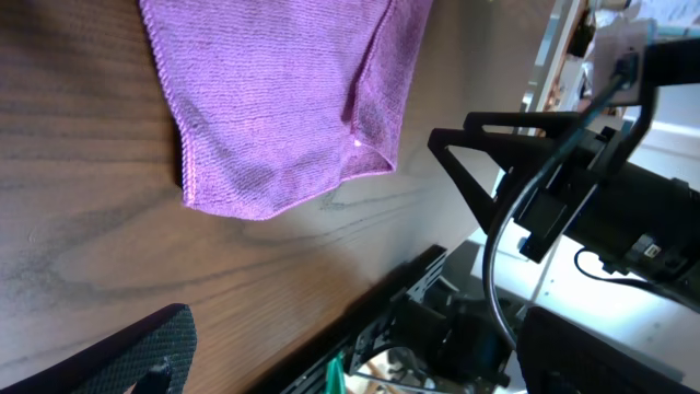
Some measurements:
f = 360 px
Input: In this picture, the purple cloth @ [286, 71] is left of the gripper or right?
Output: left
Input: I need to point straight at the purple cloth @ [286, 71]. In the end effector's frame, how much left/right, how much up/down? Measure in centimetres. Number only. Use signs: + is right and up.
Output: -3.9, 4.7
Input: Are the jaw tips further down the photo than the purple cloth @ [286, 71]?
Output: yes
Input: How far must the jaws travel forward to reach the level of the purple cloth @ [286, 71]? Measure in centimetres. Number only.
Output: 14.9
